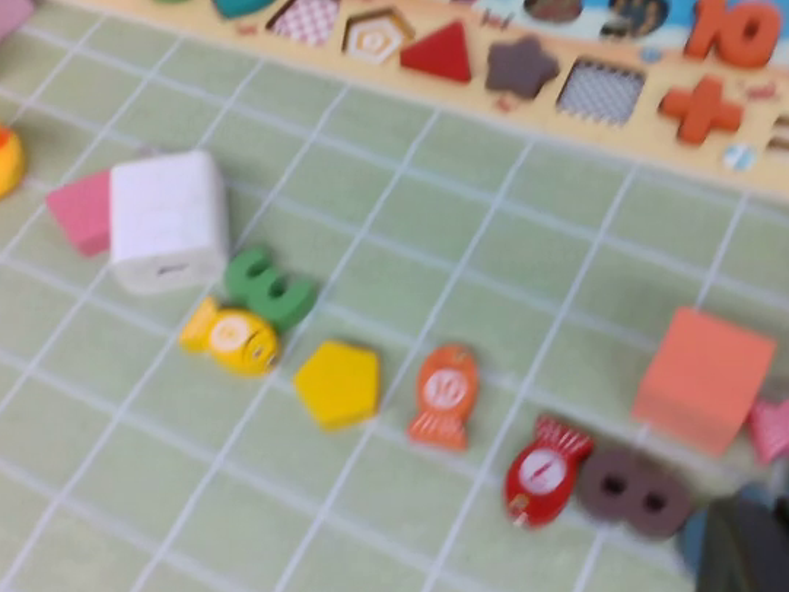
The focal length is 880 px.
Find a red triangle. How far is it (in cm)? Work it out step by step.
Pixel: (439, 54)
Edges: (400, 61), (466, 50)
Apparent size = √((466 − 400)² + (61 − 50)²) = 67 px
Physical size ≈ 3.2 cm
Depth = focal length × physical size ÷ apparent size = 880 × 3.2 ÷ 67 = 42.0 cm
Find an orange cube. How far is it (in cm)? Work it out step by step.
Pixel: (705, 375)
Edges: (676, 436), (729, 324)
Apparent size = √((729 − 676)² + (436 − 324)²) = 124 px
Physical size ≈ 4.6 cm
Depth = focal length × physical size ÷ apparent size = 880 × 4.6 ÷ 124 = 32.6 cm
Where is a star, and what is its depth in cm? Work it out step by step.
Pixel: (521, 66)
Edges: (489, 58), (557, 74)
Apparent size = √((557 − 489)² + (74 − 58)²) = 70 px
Physical size ≈ 3.3 cm
Depth = focal length × physical size ÷ apparent size = 880 × 3.3 ÷ 70 = 41.5 cm
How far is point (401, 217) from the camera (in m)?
0.393
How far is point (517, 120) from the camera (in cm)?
41.0
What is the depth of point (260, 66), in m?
0.441
